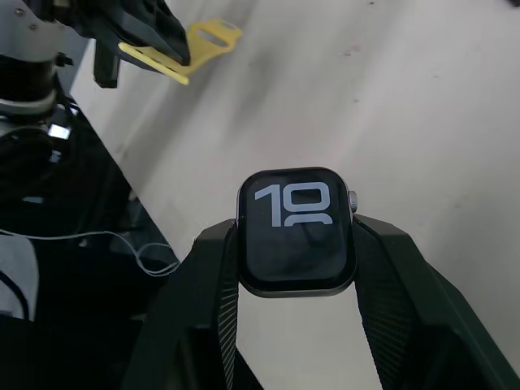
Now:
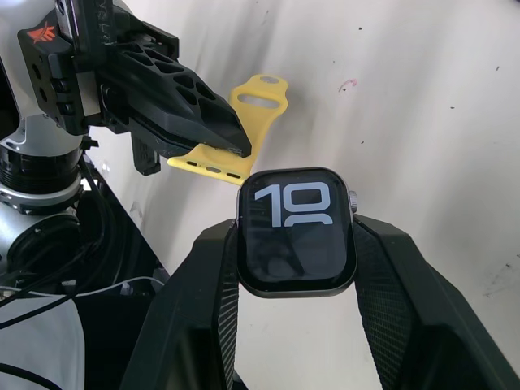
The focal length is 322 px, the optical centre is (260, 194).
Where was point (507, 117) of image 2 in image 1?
[466, 91]
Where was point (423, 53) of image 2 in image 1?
[412, 32]
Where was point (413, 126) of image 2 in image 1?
[392, 93]
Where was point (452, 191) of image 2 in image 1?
[413, 148]
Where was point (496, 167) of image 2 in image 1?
[450, 131]
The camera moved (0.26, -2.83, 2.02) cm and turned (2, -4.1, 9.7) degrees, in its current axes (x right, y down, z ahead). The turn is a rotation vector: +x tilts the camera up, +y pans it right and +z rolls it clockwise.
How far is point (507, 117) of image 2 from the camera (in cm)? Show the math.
Same point in image 1: (466, 91)
Lens distortion: small
With the camera's turn undone = (466, 91) rotated by (-2, 4.1, -9.7) degrees = (476, 62)
Disparity in y = 62 − 117 = -55 px
Pixels from centre = 62 − 194 = -132 px
Depth = (focal length × move down − pixels from centre × move ahead) / disparity = (322 × (-2.83) − (-132) × 2.02) / (-55) = (-911.26 − (-266.64)) / (-55) = -644.62 / (-55) = 11.7 cm
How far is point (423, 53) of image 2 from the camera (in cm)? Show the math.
Same point in image 1: (412, 32)
Lens distortion: small
With the camera's turn undone = (412, 32) rotated by (-2, 4.1, -9.7) degrees = (408, 15)
Disparity in y = 15 − 53 = -38 px
Pixels from centre = 15 − 194 = -179 px
Depth = (focal length × move down − pixels from centre × move ahead) / disparity = (322 × (-2.83) − (-179) × 2.02) / (-38) = (-911.26 − (-361.58)) / (-38) = -549.68 / (-38) = 14.5 cm
